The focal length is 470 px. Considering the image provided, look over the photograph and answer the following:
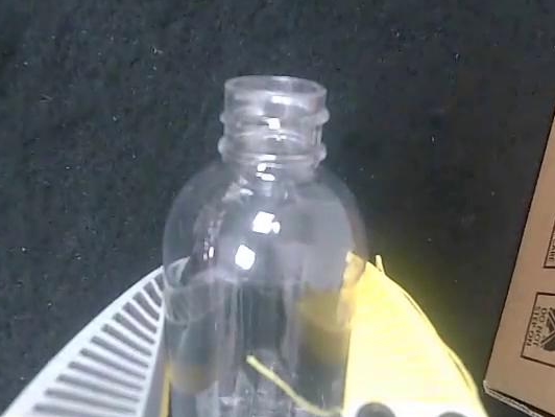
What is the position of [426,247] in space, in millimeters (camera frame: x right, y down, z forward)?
(53, 14, 172)

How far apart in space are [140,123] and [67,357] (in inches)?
3.55

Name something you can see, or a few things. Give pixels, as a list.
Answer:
- clear bottle [264, 203]

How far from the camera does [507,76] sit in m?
0.185

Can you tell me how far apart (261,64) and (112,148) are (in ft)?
0.195

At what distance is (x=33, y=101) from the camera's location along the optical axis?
0.152m

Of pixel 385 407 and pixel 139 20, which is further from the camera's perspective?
pixel 139 20

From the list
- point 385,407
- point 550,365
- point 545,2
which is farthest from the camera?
point 545,2

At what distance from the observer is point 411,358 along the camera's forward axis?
0.094 meters

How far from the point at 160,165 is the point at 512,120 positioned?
132mm

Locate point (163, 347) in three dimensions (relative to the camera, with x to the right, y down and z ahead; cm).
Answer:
(-2.4, 2.9, 9.9)

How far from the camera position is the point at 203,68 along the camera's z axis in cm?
16.4

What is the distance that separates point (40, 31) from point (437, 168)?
0.477 feet

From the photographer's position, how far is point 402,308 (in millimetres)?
108

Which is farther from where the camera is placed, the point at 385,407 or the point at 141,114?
the point at 141,114

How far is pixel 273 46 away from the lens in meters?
0.170

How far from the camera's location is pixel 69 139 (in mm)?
153

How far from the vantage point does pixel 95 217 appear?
152 millimetres
